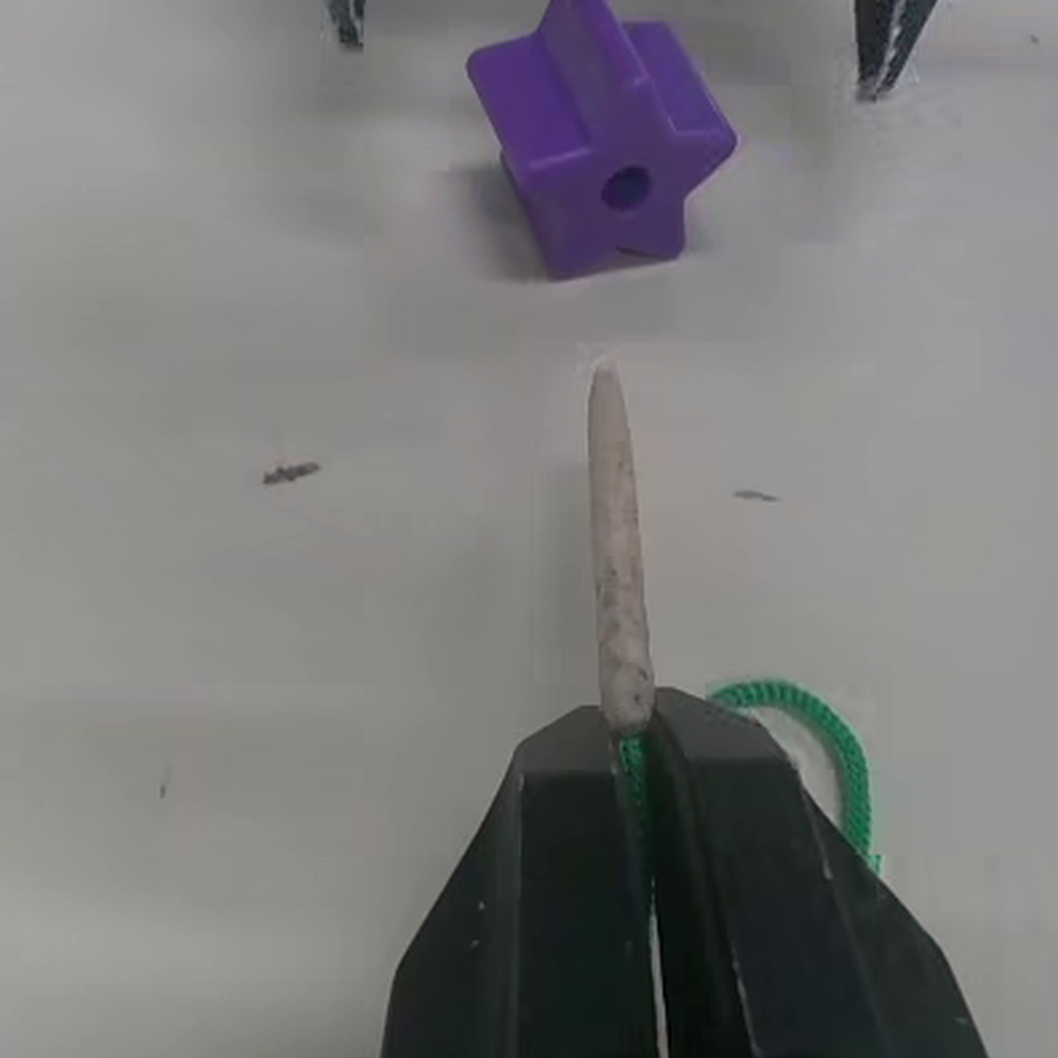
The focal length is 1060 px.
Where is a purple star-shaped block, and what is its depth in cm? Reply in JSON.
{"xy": [607, 121], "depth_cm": 13.7}
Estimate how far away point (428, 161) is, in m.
0.168
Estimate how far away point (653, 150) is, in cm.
13.9
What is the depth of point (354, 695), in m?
0.124
